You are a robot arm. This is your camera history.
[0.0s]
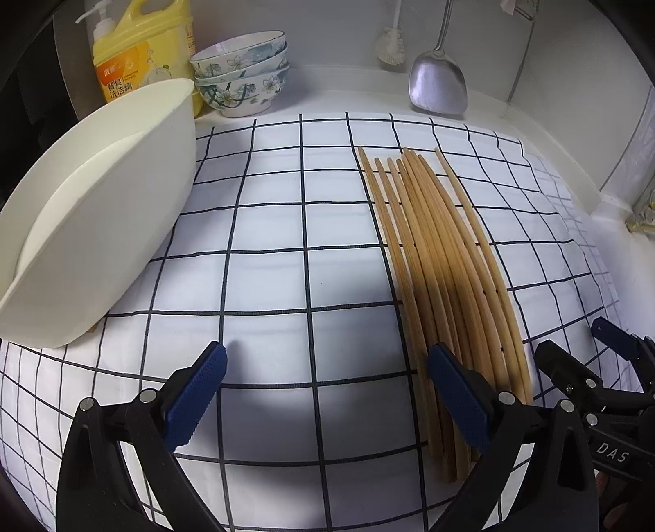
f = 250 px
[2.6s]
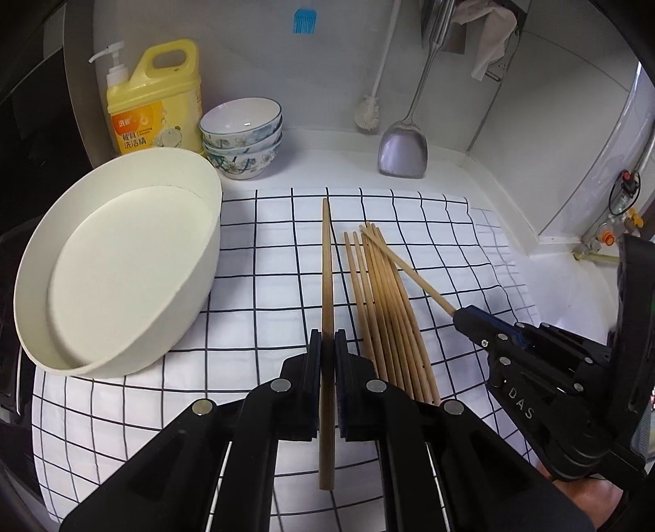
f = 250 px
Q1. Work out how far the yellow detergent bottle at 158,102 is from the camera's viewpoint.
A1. ~207 mm

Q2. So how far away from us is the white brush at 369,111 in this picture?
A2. ~359 mm

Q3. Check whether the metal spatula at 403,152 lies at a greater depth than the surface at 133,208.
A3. yes

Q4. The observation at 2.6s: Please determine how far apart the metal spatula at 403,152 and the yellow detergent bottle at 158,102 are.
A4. ~370 mm

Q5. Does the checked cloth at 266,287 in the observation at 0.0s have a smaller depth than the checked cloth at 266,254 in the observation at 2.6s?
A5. yes

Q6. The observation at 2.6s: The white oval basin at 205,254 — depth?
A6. ~173 mm

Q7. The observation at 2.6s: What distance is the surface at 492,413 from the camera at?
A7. ~202 mm

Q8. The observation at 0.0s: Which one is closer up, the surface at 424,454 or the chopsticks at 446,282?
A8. the surface at 424,454

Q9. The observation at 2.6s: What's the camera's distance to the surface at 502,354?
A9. ~113 mm

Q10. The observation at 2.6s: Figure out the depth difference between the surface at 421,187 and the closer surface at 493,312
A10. ~132 mm

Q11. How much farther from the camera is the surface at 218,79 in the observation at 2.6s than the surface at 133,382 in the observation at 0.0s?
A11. 172 mm

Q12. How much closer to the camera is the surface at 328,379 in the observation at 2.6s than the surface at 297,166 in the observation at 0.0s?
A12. 77 mm

